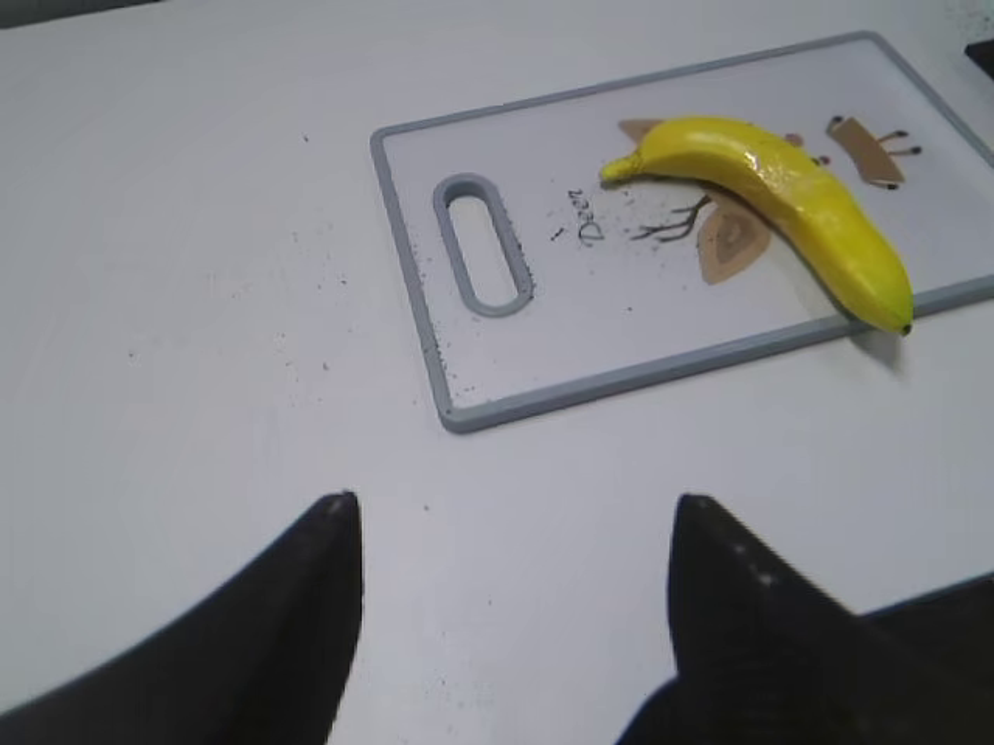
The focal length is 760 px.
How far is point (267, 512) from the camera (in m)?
0.35
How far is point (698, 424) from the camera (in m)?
0.37
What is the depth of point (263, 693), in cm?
7.7
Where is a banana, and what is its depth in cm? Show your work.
Position in the image: (730, 154)
Endpoints: (646, 134), (906, 274)
Apparent size = √((906 − 646)² + (274 − 134)²) = 295 px
True size ≈ 16.1 cm
Depth = focal length × true size ÷ apparent size = 760 × 16.1 ÷ 295 = 41.5 cm
